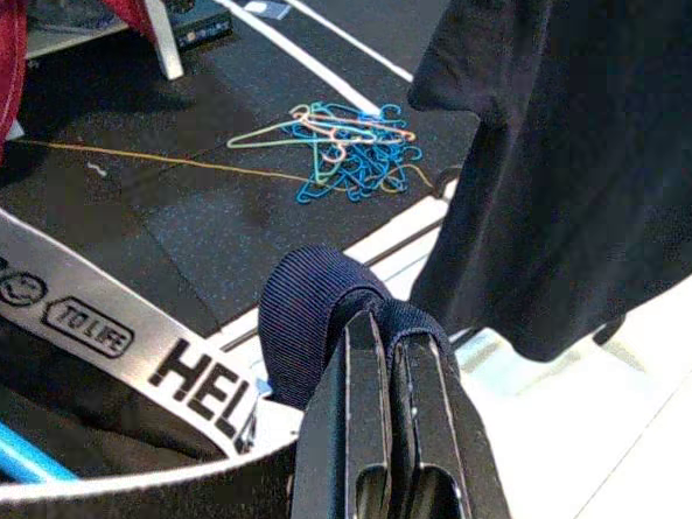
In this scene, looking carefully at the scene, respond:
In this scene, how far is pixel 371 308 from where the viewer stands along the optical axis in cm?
10.2

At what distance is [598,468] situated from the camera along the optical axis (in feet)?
2.63

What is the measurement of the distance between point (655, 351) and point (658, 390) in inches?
3.29

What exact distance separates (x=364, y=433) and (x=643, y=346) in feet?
3.50

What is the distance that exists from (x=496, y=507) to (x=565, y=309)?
2.017 ft

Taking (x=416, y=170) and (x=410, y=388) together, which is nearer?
(x=410, y=388)

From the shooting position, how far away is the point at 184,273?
974mm

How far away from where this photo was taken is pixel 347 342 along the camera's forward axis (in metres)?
0.09

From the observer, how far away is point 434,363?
0.267 feet

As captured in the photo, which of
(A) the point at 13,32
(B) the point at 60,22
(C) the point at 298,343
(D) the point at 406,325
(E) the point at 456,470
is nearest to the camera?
(E) the point at 456,470

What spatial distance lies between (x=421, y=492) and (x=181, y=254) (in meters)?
1.00

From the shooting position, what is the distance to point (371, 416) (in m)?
0.07

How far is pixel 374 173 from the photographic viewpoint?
3.848ft

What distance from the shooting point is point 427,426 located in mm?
69

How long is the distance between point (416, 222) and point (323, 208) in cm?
21.6

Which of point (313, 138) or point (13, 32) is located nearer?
point (13, 32)

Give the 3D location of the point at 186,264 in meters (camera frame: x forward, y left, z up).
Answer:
(0.989, 0.332, -0.010)

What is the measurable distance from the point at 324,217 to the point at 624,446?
0.73 m

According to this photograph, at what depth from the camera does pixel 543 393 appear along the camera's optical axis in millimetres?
877

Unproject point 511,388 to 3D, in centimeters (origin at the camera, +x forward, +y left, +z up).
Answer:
(87.9, -30.9, -24.2)

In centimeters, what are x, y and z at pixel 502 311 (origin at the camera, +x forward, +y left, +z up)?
(69.9, -23.2, -7.8)

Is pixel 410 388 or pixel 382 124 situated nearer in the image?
pixel 410 388

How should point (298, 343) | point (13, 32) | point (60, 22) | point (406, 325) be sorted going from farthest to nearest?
point (60, 22), point (13, 32), point (298, 343), point (406, 325)
